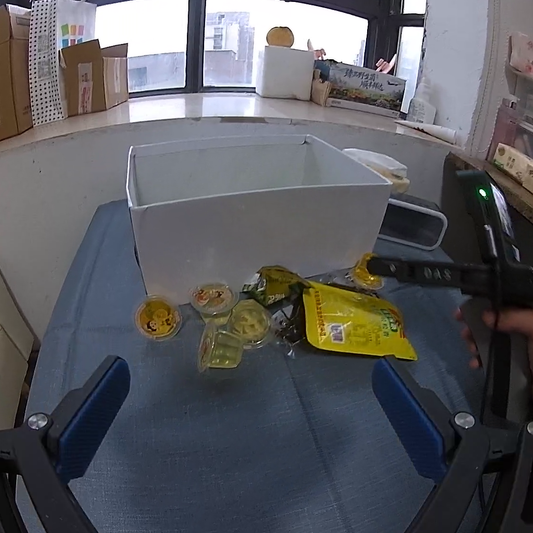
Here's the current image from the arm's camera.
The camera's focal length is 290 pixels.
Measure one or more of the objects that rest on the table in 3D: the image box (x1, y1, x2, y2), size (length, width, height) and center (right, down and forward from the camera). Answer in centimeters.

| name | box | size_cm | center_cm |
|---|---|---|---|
| green snack packet | [242, 266, 309, 306] | [5.4, 4.9, 4.7] | [0.8, 2.1, 29.8] |

